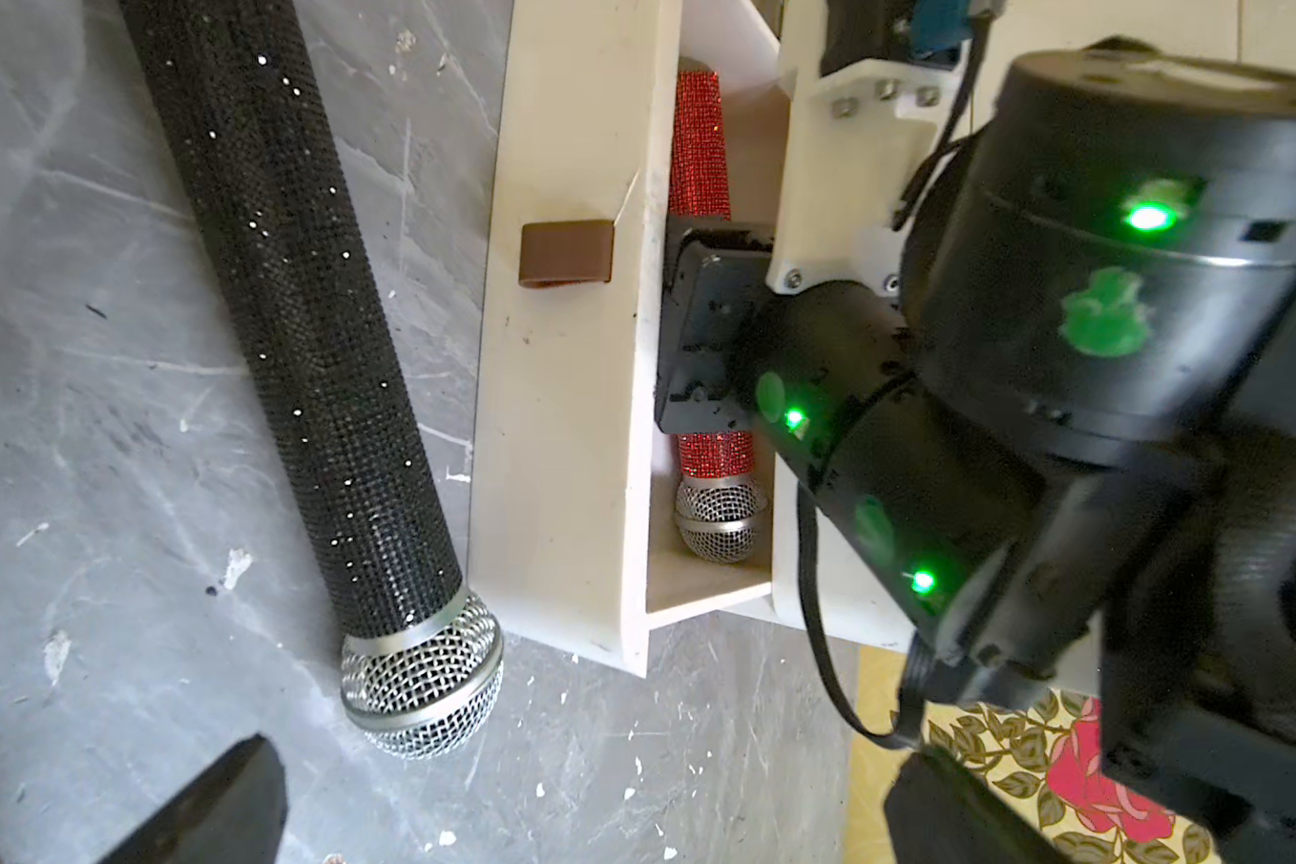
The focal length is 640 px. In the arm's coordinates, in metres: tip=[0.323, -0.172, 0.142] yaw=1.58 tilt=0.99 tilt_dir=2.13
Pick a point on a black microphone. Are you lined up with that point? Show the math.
Black microphone: at (271, 257)
Spot straight below the gripper: (191, 607)
Gap right in the picture ~ 0.009 m
Gap up in the picture ~ 0.088 m
Picture right, in the arm's axes = (cos(yaw), sin(yaw)) = (cos(1.58), sin(1.58)) = (-0.009, 1.000)
Picture up, in the arm's axes = (-sin(yaw), cos(yaw)) = (-1.000, -0.009)
Move = gap right * picture right + gap up * picture up = 0.009 * (-0.009, 1.000) + 0.088 * (-1.000, -0.009) = (-0.088, 0.008) m
Target = tip + move = (0.323, -0.172) + (-0.088, 0.008) = (0.235, -0.164) m
Distance to move = sqrt((-0.088)**2 + 0.008**2) = 0.088 m
Lined up (within 0.02 m)? 0.088 >= 0.02, so no
